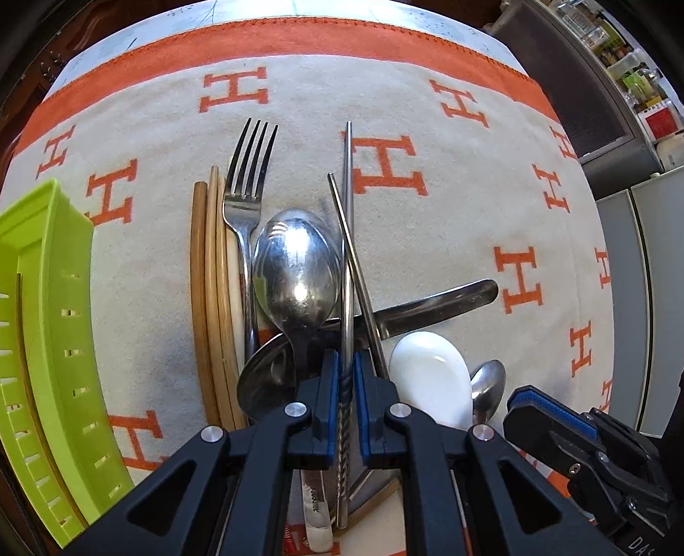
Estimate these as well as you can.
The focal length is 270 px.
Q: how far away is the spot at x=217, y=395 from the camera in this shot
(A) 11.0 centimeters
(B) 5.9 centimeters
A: (A) 11.0 centimeters
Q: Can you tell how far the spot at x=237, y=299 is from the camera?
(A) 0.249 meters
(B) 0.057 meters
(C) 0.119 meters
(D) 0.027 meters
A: (C) 0.119 meters
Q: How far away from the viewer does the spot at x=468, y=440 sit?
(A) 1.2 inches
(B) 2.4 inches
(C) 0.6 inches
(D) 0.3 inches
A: (B) 2.4 inches
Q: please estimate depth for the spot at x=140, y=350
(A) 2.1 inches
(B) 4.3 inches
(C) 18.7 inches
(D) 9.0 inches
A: (B) 4.3 inches
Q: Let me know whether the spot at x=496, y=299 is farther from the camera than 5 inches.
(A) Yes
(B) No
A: (A) Yes
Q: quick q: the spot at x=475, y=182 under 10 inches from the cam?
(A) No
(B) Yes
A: (B) Yes
